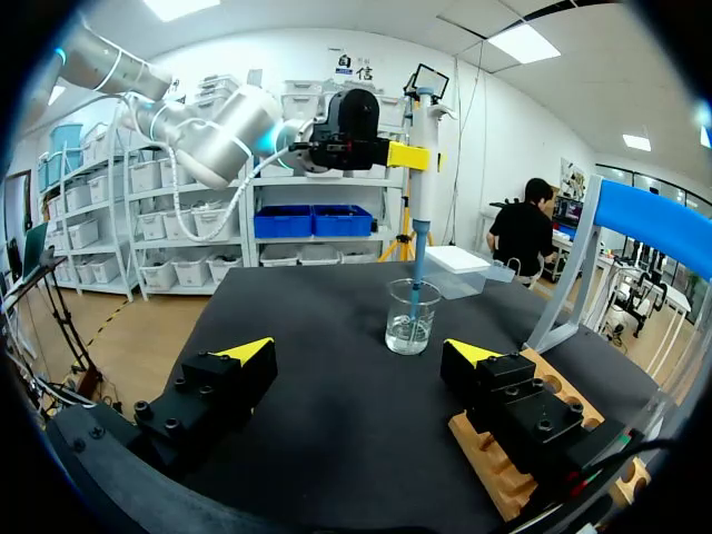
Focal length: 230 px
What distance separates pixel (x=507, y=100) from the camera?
roughly 213.3 cm
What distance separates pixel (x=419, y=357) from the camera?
roughly 27.5 cm
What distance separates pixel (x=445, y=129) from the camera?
roughly 210.3 cm
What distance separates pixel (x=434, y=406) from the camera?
roughly 20.0 cm
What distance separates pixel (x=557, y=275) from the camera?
roughly 233.1 cm
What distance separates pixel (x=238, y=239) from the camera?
roughly 154.3 cm
